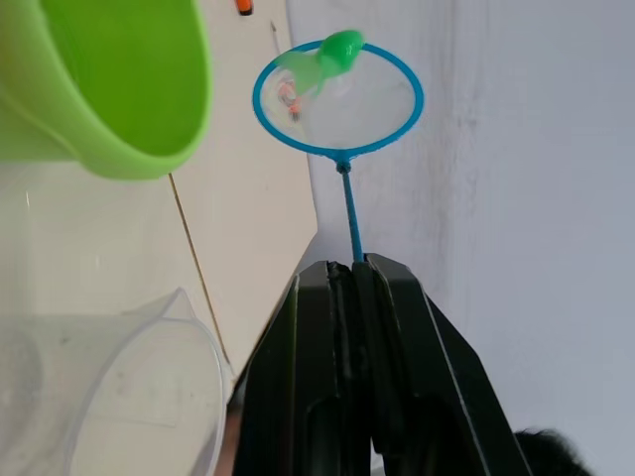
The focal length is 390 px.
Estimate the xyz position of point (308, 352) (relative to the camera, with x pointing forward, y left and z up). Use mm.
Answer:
(60, 1, -18)

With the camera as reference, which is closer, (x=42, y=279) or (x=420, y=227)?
(x=42, y=279)

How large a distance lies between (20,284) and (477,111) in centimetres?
64.2

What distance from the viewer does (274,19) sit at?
56.3 centimetres

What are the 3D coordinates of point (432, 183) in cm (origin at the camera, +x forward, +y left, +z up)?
(71.8, -21.1, 9.5)

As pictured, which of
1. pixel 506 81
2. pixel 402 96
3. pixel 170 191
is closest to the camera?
pixel 402 96

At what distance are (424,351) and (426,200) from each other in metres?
0.706

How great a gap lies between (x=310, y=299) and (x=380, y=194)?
0.697m

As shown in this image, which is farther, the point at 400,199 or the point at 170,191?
the point at 400,199

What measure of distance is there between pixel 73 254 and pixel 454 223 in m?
0.648

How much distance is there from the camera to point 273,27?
56.3 cm

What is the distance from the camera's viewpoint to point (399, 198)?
746 millimetres

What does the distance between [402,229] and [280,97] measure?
625 mm

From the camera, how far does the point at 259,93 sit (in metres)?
0.180

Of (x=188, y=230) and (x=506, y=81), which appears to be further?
(x=506, y=81)

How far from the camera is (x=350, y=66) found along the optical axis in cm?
18.0

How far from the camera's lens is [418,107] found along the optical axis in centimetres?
18.4

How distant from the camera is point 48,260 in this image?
22.7cm

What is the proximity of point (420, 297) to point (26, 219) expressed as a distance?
9.13 inches

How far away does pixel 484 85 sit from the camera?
61.3 cm

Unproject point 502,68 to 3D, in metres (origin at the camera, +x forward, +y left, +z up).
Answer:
(0.595, -0.285, 0.256)

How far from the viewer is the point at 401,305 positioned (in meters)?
0.067

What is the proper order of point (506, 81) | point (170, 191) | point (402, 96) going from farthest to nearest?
1. point (506, 81)
2. point (170, 191)
3. point (402, 96)
